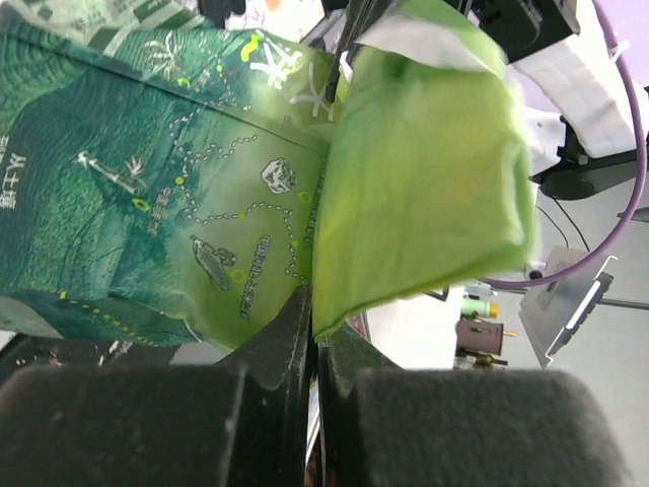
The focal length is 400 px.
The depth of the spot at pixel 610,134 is 41.1 cm.
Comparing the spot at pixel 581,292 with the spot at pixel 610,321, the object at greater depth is the spot at pixel 610,321.
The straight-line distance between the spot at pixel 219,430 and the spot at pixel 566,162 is 54.2 cm.
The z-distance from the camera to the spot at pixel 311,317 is 11.1 cm.
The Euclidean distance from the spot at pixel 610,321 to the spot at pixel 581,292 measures 283.2 cm.
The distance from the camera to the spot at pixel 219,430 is 3.1 cm.
